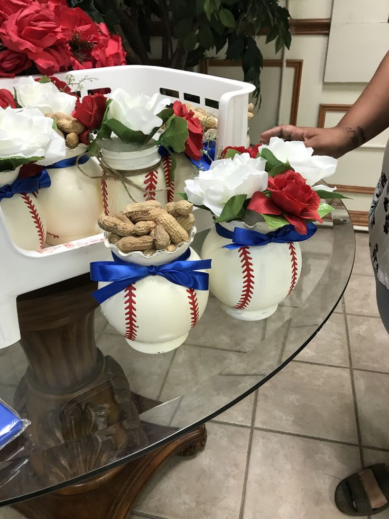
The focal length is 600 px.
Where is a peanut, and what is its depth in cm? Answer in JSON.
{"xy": [140, 207], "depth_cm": 68.9}
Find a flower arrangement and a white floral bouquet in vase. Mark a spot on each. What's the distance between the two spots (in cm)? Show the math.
Flower arrangement: pixel (266, 186), depth ~ 72.1 cm
White floral bouquet in vase: pixel (260, 221), depth ~ 71.5 cm
Gap in the image plane ~ 4.3 cm
Depth gap = 72.1 - 71.5 = 0.6 cm
Distance = sqrt(gap in the image plane**2 + depth gap**2) = sqrt(4.3**2 + 0.6**2) = 4.3 cm
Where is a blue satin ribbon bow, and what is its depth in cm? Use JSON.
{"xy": [140, 272], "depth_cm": 67.3}
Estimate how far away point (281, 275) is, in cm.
74.2
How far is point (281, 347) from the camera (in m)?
0.726
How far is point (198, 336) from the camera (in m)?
0.777
